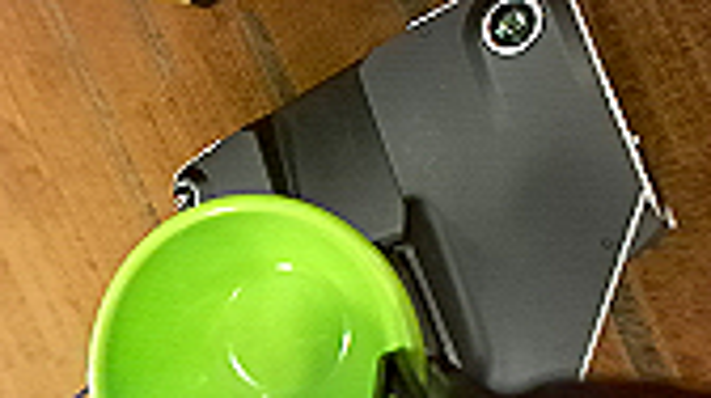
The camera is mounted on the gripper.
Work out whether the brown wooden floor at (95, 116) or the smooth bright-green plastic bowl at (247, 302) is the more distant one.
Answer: The brown wooden floor is farther.
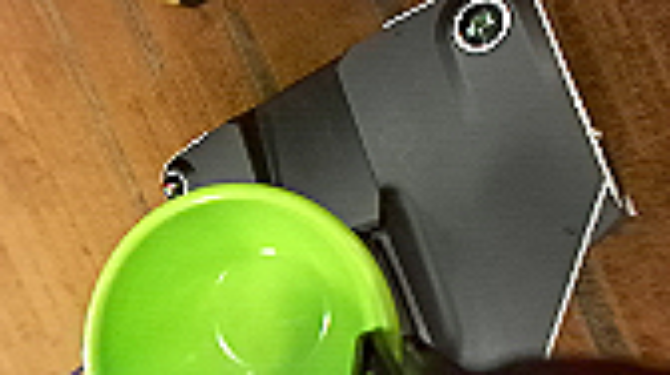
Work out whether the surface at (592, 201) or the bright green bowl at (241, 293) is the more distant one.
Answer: The surface at (592, 201) is farther.
